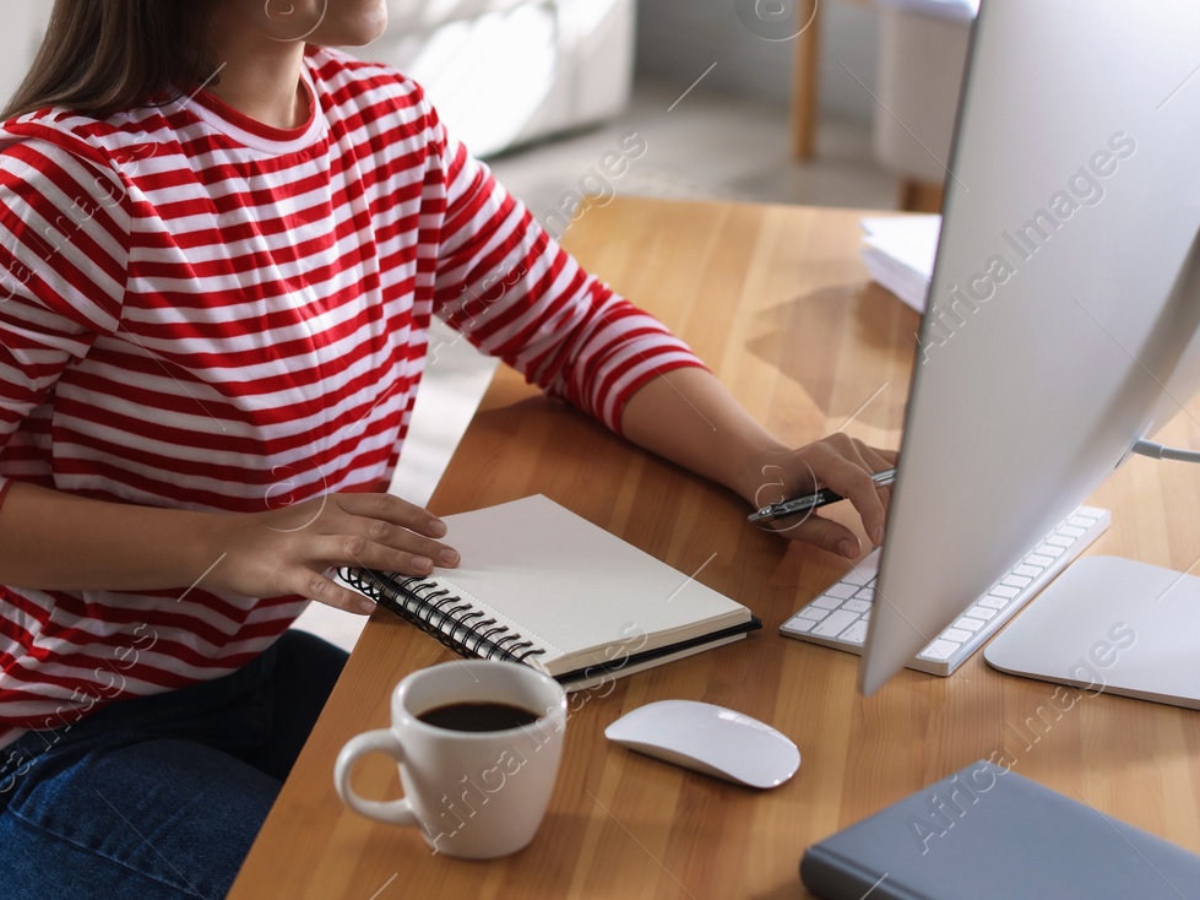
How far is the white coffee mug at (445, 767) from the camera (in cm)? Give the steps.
Opposite edges: (336, 759), (561, 759)
True size ≈ 9.6 cm
Size in pixels = 561 − 336 = 225 px
Focal length ≈ 1800 px
Depth = focal length × true size / size in pixels = 1800 × 9.6 / 225 = 76.8 cm
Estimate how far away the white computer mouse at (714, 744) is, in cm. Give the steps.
Opposite edges: (623, 715), (797, 769)
True size ≈ 8.7 cm
Size in pixels = √((797 − 623)² + (769 − 715)²) = 182 px
Depth = focal length × true size / size in pixels = 1800 × 8.7 / 182 = 86.0 cm
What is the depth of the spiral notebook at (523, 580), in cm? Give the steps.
Opposite edges: (341, 569), (757, 627)
True size ≈ 22.5 cm
Size in pixels = √((757 − 341)² + (627 − 569)²) = 420 px
Depth = focal length × true size / size in pixels = 1800 × 22.5 / 420 = 96.4 cm
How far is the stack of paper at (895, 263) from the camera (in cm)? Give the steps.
Opposite edges: (917, 214), (917, 311)
True size ≈ 7.7 cm
Size in pixels = 311 − 214 = 97 px
Depth = focal length × true size / size in pixels = 1800 × 7.7 / 97 = 142.9 cm
